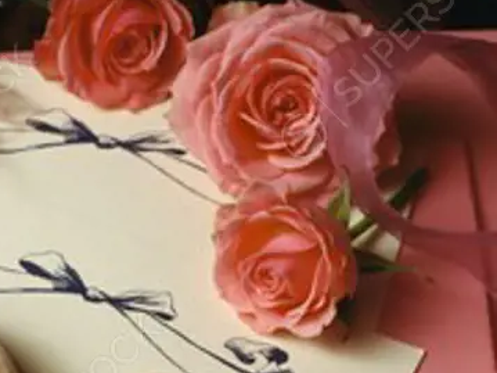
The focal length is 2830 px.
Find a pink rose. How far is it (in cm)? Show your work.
Position in the image: (267, 100)
Opposite edges: (259, 10), (278, 194)
Size in pixels = sqrt((278 - 259)^2 + (194 - 10)^2) = 185 px
Actual size ≈ 4.6 cm
Depth = focal length * actual size / size in pixels = 2830 * 4.6 / 185 = 70.4 cm
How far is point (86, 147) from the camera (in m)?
0.72
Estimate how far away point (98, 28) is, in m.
0.72
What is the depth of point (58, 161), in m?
0.72
